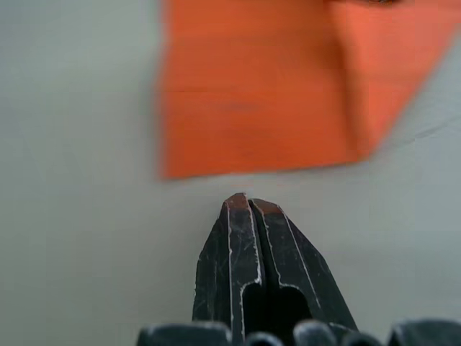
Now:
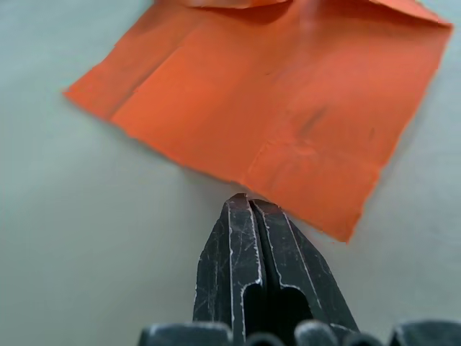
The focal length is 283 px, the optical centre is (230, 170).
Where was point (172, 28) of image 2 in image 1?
out of view
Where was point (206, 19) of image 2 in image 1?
out of view
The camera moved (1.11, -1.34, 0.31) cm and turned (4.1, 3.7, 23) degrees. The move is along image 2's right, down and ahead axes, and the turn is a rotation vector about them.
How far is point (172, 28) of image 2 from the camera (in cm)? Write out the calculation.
Match in image 1: out of view, so can't triangulate
Depth ~ 16.1 cm
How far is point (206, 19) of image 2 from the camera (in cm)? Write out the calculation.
Match in image 1: out of view, so can't triangulate
Depth ~ 15.7 cm
